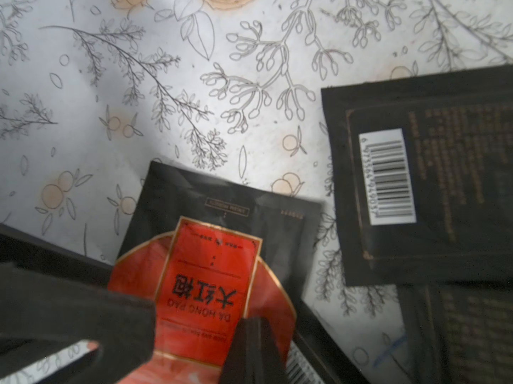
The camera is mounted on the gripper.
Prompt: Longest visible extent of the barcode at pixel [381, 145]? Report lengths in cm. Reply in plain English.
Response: Estimated 3.6 centimeters.

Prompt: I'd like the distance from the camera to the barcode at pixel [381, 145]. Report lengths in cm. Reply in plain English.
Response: Around 9.7 centimeters.

